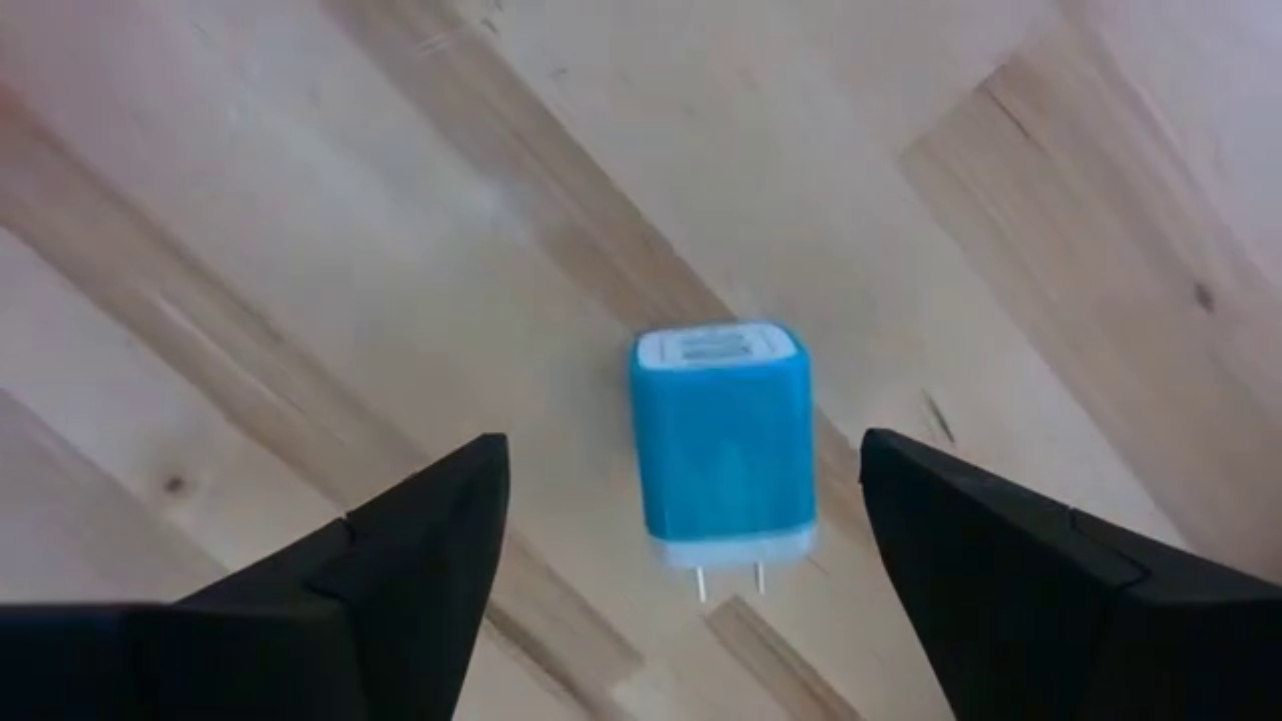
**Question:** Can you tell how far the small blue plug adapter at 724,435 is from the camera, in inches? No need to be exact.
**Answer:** approximately 5 in

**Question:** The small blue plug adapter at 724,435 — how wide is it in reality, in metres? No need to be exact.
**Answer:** approximately 0.03 m

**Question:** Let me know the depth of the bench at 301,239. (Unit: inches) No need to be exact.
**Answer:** approximately 5 in

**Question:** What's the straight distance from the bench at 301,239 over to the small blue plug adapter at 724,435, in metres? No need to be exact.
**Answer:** approximately 0.10 m

